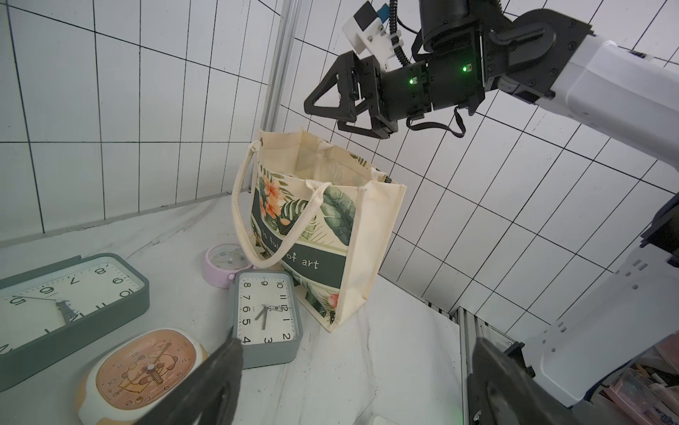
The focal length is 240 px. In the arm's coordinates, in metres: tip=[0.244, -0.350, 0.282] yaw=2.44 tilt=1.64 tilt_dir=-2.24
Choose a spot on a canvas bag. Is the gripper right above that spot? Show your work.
Canvas bag: at (378, 236)
Spot straight below the gripper: below the image
Offset right in the image ~ 0.083 m
Offset up in the image ~ 0.306 m
Image right, in the arm's axes = (cos(yaw), sin(yaw)) = (cos(2.44), sin(2.44)) = (-0.764, 0.645)
Image up, in the arm's axes = (-sin(yaw), cos(yaw)) = (-0.645, -0.764)
Move = offset right * image right + offset up * image up = 0.083 * (-0.764, 0.645) + 0.306 * (-0.645, -0.764) = (-0.261, -0.180) m
New position = tip + move = (0.244, -0.350) + (-0.261, -0.180) = (-0.017, -0.530) m
Length of the move = sqrt((-0.261)**2 + (-0.180)**2) = 0.317 m
Lined up (within 0.02 m)? 0.317 >= 0.02, so no
